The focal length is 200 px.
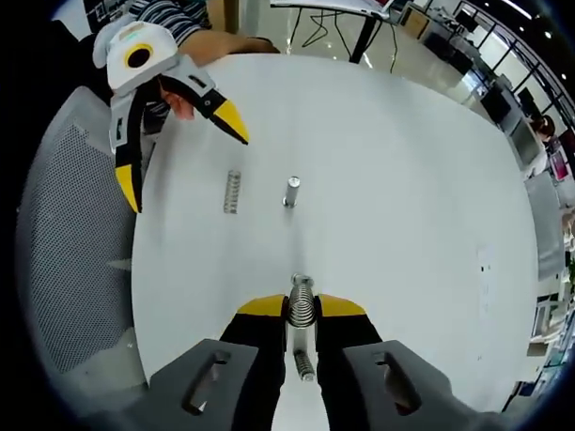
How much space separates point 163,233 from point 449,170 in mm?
493

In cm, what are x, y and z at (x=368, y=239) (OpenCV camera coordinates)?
(10.2, 3.1, 23.5)

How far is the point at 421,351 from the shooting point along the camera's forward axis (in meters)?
0.190

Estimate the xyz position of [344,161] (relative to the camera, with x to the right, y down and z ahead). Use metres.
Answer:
(0.080, -0.077, 0.265)

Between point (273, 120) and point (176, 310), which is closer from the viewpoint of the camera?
point (176, 310)

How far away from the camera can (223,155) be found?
0.254 m

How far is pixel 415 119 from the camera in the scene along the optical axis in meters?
0.316

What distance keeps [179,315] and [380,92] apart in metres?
0.515

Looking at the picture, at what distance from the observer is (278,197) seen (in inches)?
9.51

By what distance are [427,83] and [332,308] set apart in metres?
2.940

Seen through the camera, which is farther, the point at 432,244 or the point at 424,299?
the point at 432,244

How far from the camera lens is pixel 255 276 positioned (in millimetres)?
212

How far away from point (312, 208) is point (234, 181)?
4.04 inches

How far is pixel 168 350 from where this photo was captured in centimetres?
17.3

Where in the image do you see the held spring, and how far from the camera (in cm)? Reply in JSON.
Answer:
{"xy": [303, 311], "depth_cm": 10.5}

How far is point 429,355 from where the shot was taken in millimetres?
187

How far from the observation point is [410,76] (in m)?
1.607

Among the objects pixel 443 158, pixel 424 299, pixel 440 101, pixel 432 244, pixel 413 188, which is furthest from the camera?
pixel 440 101
